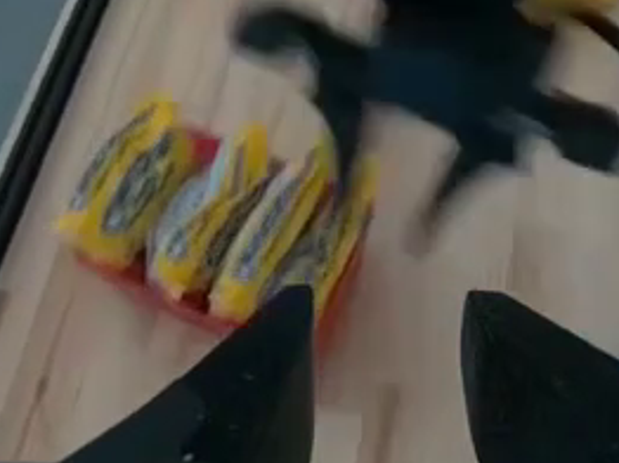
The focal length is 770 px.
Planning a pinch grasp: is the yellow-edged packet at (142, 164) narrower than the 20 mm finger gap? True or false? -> False.
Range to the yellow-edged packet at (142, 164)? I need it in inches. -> It's roughly 19.3 in from the lens.
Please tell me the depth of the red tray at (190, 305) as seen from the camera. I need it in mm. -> It's roughly 507 mm from the lens.
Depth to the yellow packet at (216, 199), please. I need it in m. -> It's roughly 0.485 m from the lens.
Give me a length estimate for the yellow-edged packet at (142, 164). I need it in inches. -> I'd say 4.4 in.
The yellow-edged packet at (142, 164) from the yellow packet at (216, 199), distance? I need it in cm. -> About 5.3 cm.
